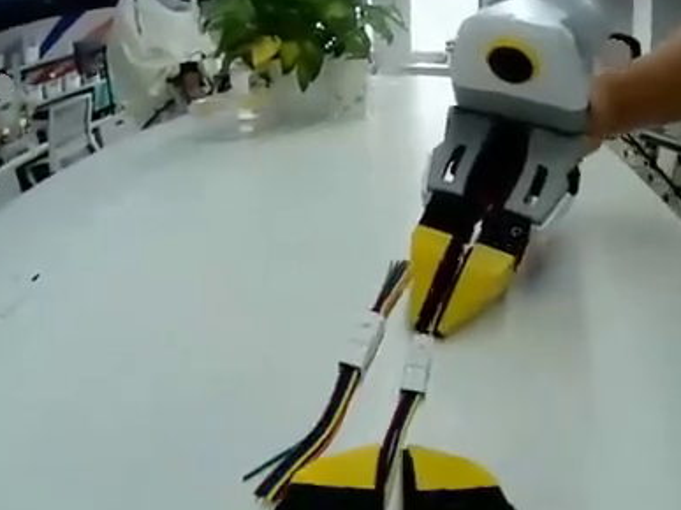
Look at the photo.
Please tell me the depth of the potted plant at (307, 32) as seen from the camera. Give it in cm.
55cm
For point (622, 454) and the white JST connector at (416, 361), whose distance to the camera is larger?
the white JST connector at (416, 361)
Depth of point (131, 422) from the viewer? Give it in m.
0.14m
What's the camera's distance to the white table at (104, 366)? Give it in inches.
7in
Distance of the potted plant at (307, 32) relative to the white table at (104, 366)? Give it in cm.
59cm
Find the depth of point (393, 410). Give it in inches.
5in
